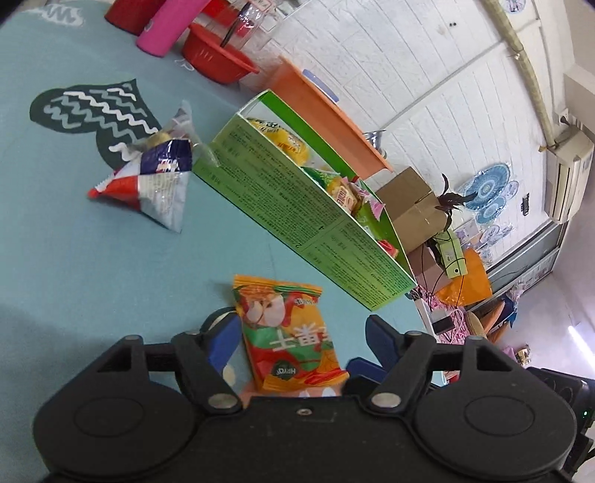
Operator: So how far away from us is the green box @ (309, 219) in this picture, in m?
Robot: 0.248 m
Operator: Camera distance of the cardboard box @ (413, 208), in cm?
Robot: 83.2 cm
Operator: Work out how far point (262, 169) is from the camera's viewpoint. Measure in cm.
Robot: 21.7 cm
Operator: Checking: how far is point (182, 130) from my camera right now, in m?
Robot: 0.167 m
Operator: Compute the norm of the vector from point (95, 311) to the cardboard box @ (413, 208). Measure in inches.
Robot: 34.4 in
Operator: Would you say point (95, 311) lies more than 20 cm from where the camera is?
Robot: no
